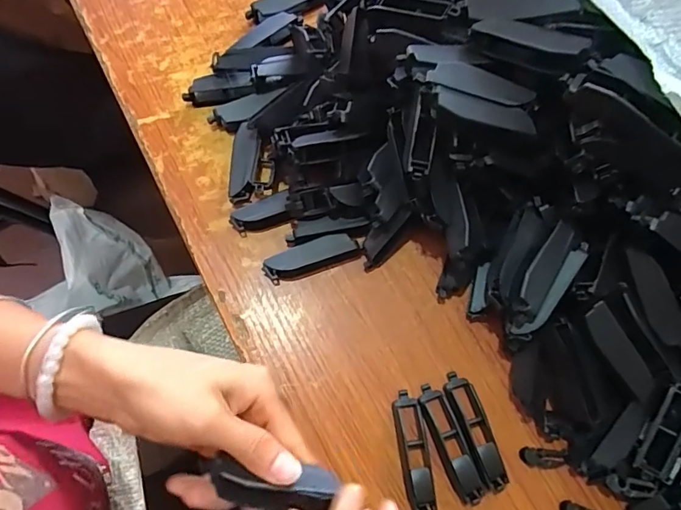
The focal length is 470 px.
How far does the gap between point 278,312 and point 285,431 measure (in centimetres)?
10.8

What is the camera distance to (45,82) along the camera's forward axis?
53.0cm

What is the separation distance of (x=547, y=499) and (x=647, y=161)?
0.226 m

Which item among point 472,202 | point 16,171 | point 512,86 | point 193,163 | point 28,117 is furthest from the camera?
point 16,171

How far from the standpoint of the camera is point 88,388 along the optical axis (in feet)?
0.833

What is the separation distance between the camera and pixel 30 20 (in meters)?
0.551

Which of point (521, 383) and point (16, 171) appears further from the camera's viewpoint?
point (16, 171)

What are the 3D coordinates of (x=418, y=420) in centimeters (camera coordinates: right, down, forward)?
(5.3, 11.3, 32.3)

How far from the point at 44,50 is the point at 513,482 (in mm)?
652

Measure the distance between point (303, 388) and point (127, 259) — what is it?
0.419 m

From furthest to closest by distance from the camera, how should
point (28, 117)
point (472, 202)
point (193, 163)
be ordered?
point (28, 117) > point (193, 163) > point (472, 202)

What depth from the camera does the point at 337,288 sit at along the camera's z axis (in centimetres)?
35.8

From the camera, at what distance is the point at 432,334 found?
35.0 centimetres

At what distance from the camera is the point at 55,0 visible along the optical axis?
0.506m

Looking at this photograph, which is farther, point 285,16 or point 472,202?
point 285,16

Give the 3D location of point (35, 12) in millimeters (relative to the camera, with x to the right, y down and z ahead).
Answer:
(-342, -272, 530)

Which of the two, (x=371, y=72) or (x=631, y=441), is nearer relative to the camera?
(x=631, y=441)

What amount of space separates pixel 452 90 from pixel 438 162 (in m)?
0.048

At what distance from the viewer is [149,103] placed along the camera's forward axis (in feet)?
1.307

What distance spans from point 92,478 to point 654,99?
39.6 cm

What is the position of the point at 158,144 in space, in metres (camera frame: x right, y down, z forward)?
(-0.149, -0.090, 0.387)

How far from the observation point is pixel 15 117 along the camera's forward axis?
1.719 ft

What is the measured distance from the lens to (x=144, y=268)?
676 millimetres
